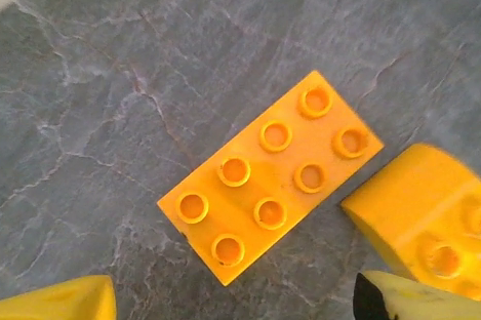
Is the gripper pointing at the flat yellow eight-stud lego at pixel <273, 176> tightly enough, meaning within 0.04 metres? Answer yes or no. yes
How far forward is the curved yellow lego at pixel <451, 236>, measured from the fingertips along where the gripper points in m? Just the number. 0.018
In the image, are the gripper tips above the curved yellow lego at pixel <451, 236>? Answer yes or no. no
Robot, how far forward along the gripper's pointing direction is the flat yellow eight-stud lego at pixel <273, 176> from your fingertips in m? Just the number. 0.035
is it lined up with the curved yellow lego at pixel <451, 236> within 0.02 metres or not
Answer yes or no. no
